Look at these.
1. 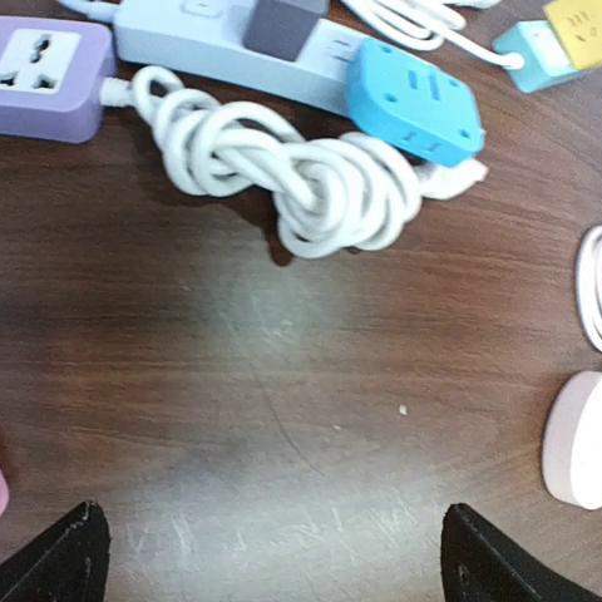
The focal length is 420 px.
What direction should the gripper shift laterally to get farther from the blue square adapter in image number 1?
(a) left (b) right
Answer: a
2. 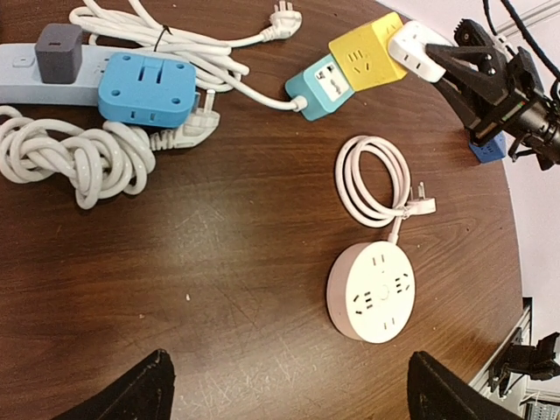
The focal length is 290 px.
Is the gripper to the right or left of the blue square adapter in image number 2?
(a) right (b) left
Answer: a
